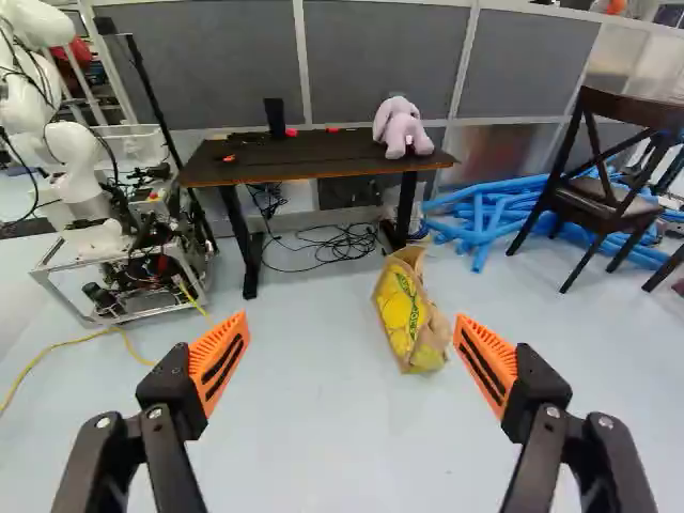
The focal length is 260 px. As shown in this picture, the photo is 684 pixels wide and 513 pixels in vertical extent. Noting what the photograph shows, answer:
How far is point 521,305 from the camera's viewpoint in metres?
1.30

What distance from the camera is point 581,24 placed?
1.38m

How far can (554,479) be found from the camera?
81 mm

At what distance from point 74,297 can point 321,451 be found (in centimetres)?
150.6

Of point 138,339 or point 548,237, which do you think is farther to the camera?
point 548,237

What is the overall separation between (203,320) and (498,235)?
1.68 metres

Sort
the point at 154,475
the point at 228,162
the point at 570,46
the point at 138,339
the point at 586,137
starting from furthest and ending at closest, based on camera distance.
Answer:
the point at 586,137
the point at 570,46
the point at 138,339
the point at 228,162
the point at 154,475

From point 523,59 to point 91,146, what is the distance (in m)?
2.13

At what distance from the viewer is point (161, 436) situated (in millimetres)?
96

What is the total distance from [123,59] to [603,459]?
1.81m

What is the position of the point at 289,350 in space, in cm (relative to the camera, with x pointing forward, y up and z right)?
(110.7, -36.6, -26.2)

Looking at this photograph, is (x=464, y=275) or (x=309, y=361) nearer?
(x=309, y=361)

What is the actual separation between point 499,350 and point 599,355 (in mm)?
1421

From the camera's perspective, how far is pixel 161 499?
0.08 meters

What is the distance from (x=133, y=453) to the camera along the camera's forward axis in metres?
0.10

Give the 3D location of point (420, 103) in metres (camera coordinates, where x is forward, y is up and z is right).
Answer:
(1.521, 0.974, 0.426)

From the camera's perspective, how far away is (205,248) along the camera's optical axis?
140.5cm

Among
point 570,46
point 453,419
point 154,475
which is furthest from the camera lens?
point 570,46

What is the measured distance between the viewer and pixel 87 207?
88.4 cm

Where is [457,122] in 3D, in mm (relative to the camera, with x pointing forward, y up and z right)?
(1619, 915, 692)

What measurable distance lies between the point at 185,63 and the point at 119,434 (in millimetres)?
1694

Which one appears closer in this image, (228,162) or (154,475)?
(154,475)

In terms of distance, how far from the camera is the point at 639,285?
55.28 inches
